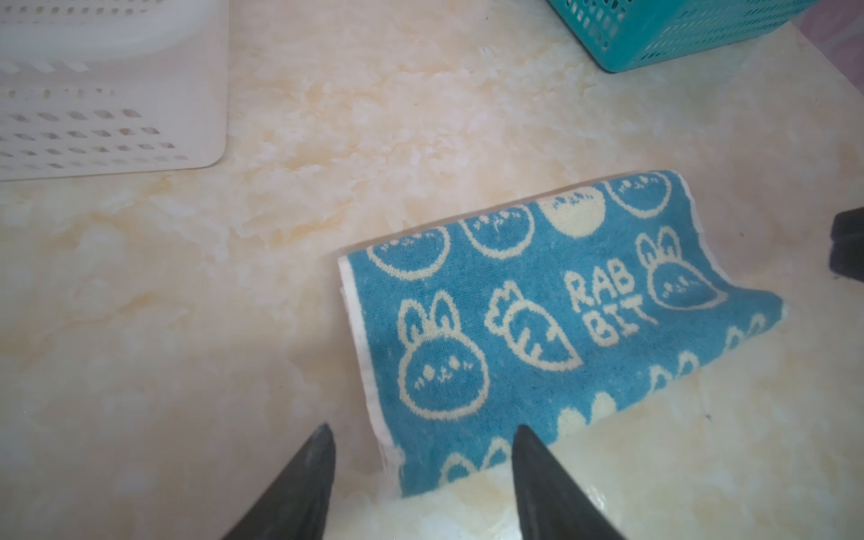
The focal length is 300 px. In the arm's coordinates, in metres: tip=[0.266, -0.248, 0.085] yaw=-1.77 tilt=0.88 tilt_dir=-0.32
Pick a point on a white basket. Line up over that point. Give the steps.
White basket: pixel (157, 120)
Spot straight below the gripper: (402, 431)
Error right in the picture ≈ -0.127 m
Error up in the picture ≈ 0.134 m
Picture right, in the arm's axes = (cos(yaw), sin(yaw)) = (cos(-1.77), sin(-1.77)) = (-0.198, -0.980)
Picture up, in the arm's axes = (-sin(yaw), cos(yaw)) = (0.980, -0.198)
Move = error right × picture right + error up × picture up = -0.127 × (-0.198, -0.980) + 0.134 × (0.980, -0.198) = (0.156, 0.098) m
Goal = tip + move = (0.266, -0.248) + (0.156, 0.098) = (0.422, -0.150) m
Length of the move = √(0.156² + 0.098²) = 0.184 m
Lined up already (within 0.02 m)? 0.184 ≥ 0.02, so no
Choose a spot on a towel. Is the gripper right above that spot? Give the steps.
Towel: pixel (532, 313)
Spot straight below the gripper: (402, 431)
Error right in the picture ≈ 0.082 m
Error up in the picture ≈ 0.060 m
Picture right, in the arm's axes = (cos(yaw), sin(yaw)) = (cos(-1.77), sin(-1.77)) = (-0.198, -0.980)
Picture up, in the arm's axes = (-sin(yaw), cos(yaw)) = (0.980, -0.198)
Move = error right × picture right + error up × picture up = 0.082 × (-0.198, -0.980) + 0.060 × (0.980, -0.198) = (0.043, -0.092) m
Goal = tip + move = (0.266, -0.248) + (0.043, -0.092) = (0.309, -0.340) m
Length of the move = √(0.043² + (-0.092)²) = 0.102 m
Lined up (within 0.02 m)? 0.102 ≥ 0.02, so no
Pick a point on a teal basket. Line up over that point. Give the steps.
Teal basket: pixel (631, 34)
Spot straight below the gripper: (402, 431)
Error right in the picture ≈ 0.195 m
Error up in the picture ≈ 0.289 m
Picture right, in the arm's axes = (cos(yaw), sin(yaw)) = (cos(-1.77), sin(-1.77)) = (-0.198, -0.980)
Picture up, in the arm's axes = (-sin(yaw), cos(yaw)) = (0.980, -0.198)
Move = error right × picture right + error up × picture up = 0.195 × (-0.198, -0.980) + 0.289 × (0.980, -0.198) = (0.245, -0.248) m
Goal = tip + move = (0.266, -0.248) + (0.245, -0.248) = (0.511, -0.496) m
Length of the move = √(0.245² + (-0.248)²) = 0.349 m
Lined up already (within 0.02 m)? 0.349 ≥ 0.02, so no
